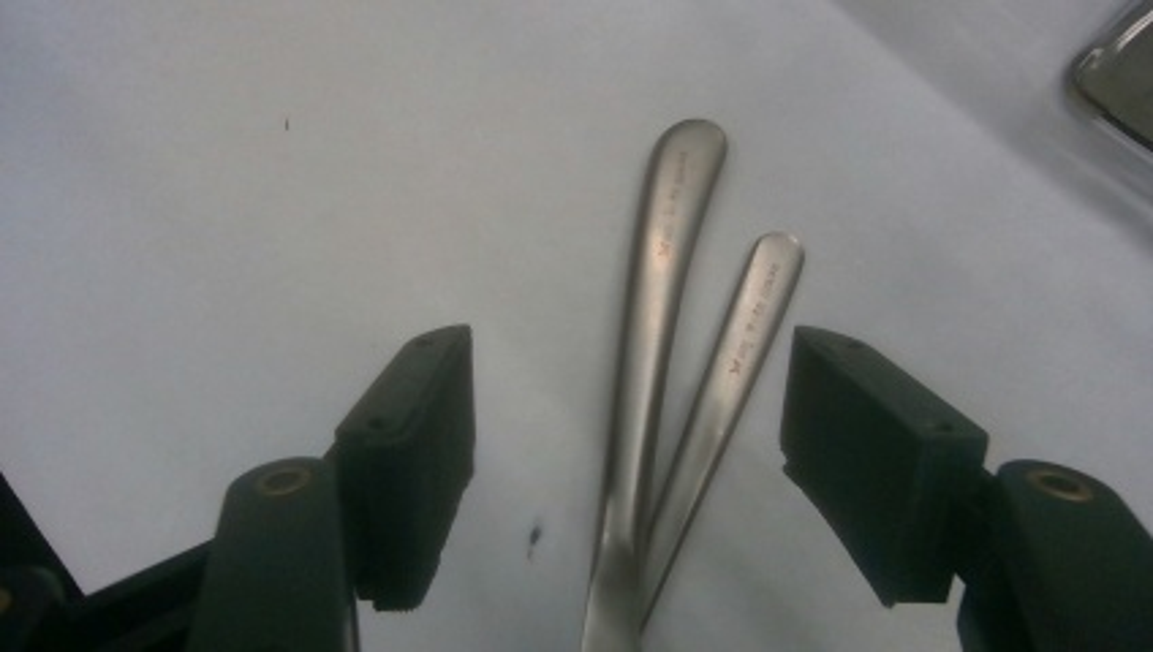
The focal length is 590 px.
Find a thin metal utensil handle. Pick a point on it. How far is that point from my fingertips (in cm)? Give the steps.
Where the fingertips would meet: at (622, 361), depth: about 11.2 cm
Thin metal utensil handle: at (762, 294), depth: about 14.7 cm
Ahead = object depth - fingertip depth = 14.7 - 11.2 = 3.5 cm
Right of the fingertips: about 3.8 cm
Down from the fingertips: about -1.5 cm
Total distance = sqrt(ahead^2 + right^2 + down^2) = sqrt(3.5^2 + 3.8^2 + (-1.5)^2) = 5.4 cm
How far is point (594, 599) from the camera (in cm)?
13.6
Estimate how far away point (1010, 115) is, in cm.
15.4
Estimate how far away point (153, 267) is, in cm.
15.6
